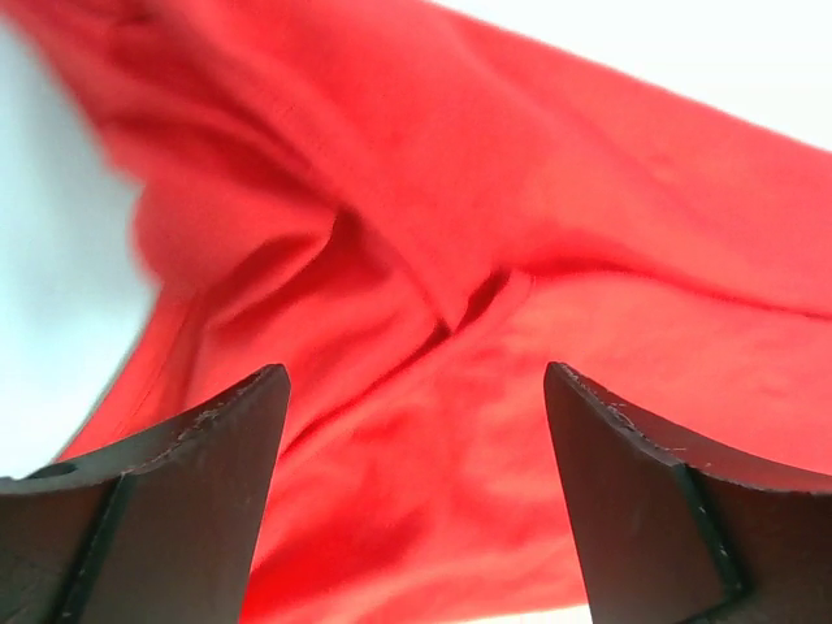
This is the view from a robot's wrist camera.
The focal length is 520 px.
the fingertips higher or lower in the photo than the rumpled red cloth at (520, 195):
Lower.
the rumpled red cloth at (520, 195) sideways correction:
Right by 0.037 m.
